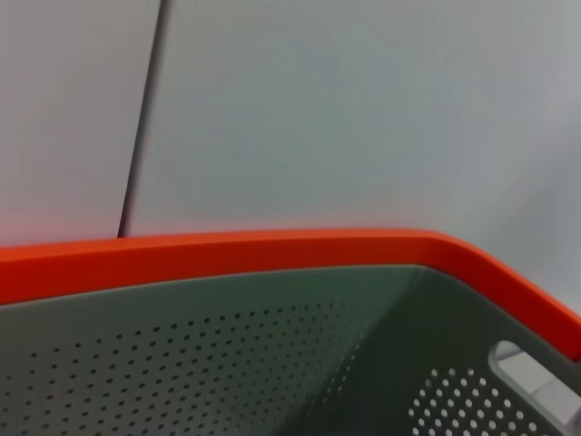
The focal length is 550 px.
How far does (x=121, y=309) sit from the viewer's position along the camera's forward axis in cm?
27.4

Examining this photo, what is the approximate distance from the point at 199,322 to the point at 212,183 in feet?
0.277

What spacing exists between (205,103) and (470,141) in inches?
8.09

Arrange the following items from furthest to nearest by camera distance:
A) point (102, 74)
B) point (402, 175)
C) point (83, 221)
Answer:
point (402, 175) → point (83, 221) → point (102, 74)

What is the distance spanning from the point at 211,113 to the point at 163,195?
4.5 centimetres

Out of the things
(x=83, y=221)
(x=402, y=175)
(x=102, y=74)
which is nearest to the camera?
(x=102, y=74)

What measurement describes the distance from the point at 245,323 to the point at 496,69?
220 mm

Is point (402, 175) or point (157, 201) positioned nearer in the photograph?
point (157, 201)

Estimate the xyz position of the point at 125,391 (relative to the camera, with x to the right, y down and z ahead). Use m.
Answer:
(-0.088, 0.093, 0.308)

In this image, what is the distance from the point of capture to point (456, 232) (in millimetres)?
428

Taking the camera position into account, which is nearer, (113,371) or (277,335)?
(113,371)

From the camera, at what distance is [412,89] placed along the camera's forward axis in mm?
313

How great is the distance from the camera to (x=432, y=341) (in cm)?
40.0

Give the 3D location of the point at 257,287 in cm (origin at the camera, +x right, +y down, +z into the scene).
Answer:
(-1.6, 3.8, 32.0)

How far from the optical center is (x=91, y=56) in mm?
207

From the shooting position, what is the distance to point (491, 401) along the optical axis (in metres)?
0.376

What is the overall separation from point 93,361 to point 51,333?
31 millimetres

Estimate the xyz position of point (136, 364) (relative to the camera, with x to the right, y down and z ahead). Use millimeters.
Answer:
(-80, 77, 300)

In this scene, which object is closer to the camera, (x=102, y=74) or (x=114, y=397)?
(x=102, y=74)

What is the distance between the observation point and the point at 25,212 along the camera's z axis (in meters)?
0.228

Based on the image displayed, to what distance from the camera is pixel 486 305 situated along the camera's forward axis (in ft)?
1.227

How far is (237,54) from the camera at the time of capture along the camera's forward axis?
0.783 ft
